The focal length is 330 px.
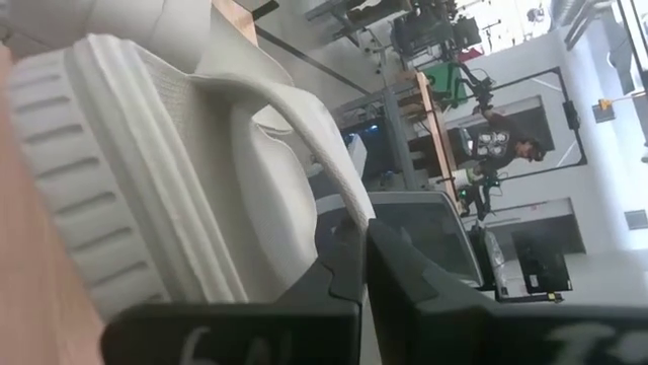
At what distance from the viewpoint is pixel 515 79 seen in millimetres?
3714

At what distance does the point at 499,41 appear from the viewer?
378.5cm

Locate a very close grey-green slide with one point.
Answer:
[152,183]

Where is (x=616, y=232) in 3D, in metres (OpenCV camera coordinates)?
(2.988, 0.526, 3.311)

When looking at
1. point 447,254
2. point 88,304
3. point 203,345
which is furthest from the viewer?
point 447,254

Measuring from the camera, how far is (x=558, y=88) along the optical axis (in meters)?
3.570

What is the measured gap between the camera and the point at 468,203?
11.175 ft

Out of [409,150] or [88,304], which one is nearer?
[88,304]

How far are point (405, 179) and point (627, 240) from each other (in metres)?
2.469

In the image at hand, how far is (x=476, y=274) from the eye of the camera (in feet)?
3.887

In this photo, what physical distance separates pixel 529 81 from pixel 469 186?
4.861 feet

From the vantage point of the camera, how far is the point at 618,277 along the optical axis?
3257 mm

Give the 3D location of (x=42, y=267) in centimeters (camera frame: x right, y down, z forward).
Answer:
(-22.0, 6.7, 25.3)

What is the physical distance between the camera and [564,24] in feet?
11.693

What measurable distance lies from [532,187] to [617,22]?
1.866 m

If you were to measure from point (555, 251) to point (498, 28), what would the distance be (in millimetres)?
2552

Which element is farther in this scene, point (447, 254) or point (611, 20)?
point (611, 20)

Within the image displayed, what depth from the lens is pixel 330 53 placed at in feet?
11.232
